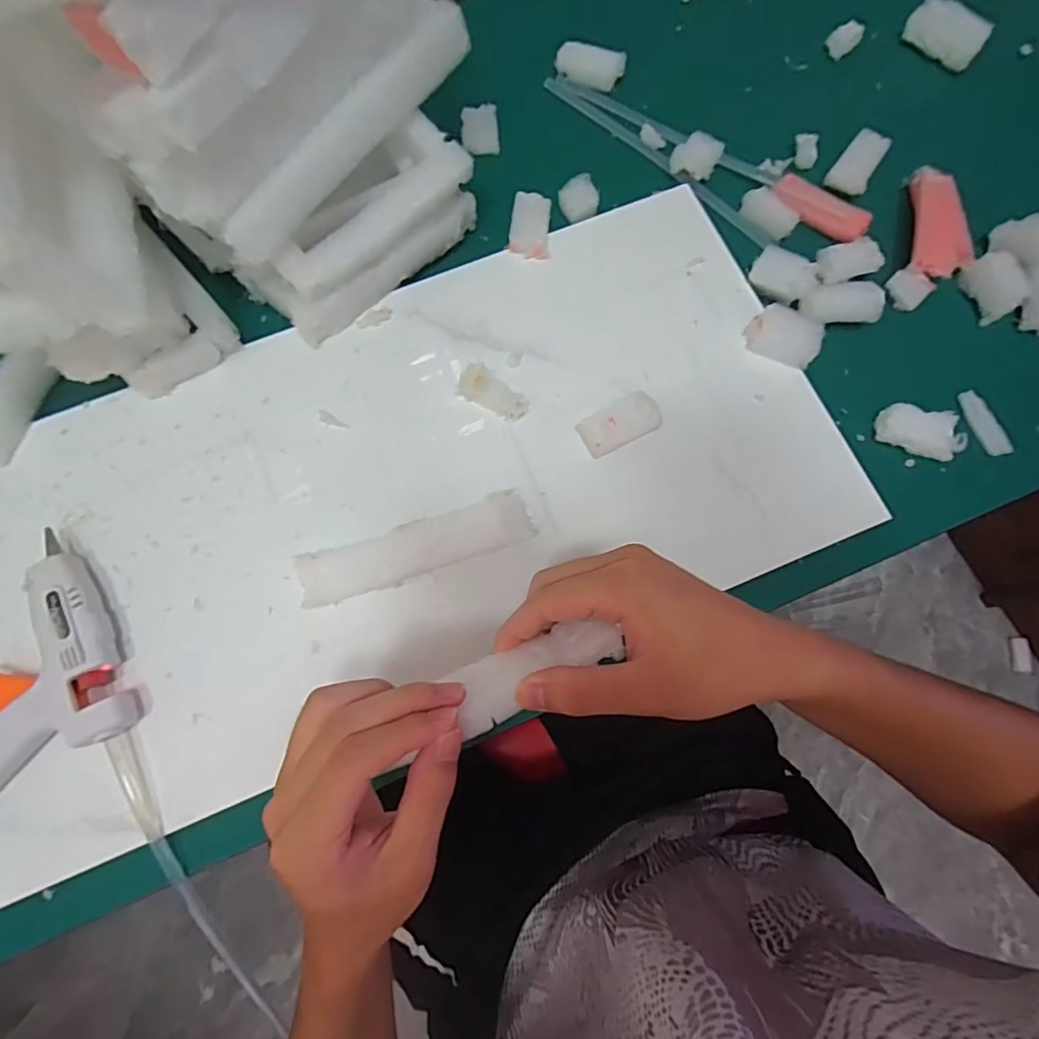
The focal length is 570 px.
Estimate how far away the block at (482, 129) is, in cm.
47.3
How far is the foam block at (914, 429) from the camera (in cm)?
39.7
